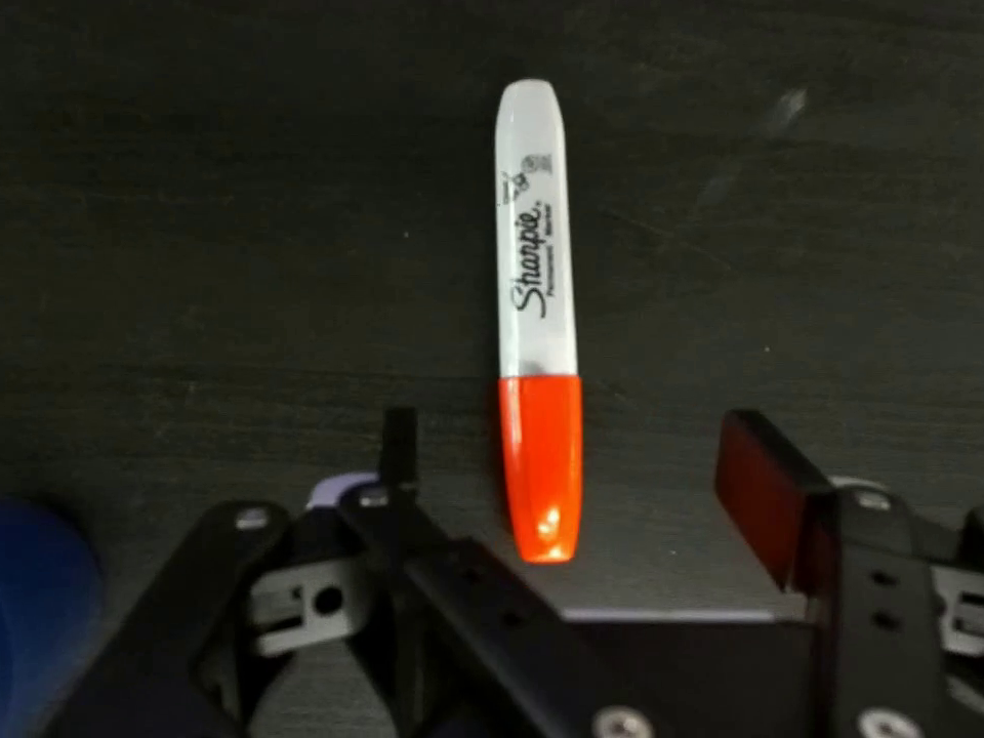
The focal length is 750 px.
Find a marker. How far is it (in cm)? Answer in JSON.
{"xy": [534, 264], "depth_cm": 21.5}
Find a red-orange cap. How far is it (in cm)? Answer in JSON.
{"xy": [538, 398], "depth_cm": 20.9}
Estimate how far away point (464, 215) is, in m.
0.225
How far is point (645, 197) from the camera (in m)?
0.229
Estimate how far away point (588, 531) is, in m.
0.221
